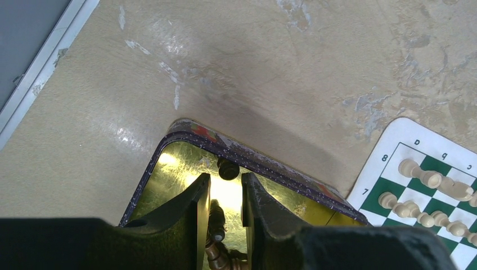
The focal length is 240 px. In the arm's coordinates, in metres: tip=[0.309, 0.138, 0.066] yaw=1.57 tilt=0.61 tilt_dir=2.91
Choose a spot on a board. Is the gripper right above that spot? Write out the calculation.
Board: at (408, 140)
Going straight down, the gripper lands at: (228, 175)
Error right in the picture ≈ 0.174 m
Error up in the picture ≈ 0.005 m
Picture right, in the arm's axes = (cos(yaw), sin(yaw)) = (cos(1.57), sin(1.57)) = (0.001, 1.000)
Picture up, in the arm's axes = (-sin(yaw), cos(yaw)) = (-1.000, 0.001)
Move = error right × picture right + error up × picture up = 0.174 × (0.001, 1.000) + 0.005 × (-1.000, 0.001) = (-0.005, 0.174) m
Target = tip + move = (0.309, 0.138) + (-0.005, 0.174) = (0.304, 0.312) m
Length of the move = √((-0.005)² + 0.174²) = 0.174 m
Lined up (within 0.02 m)? 0.174 ≥ 0.02, so no
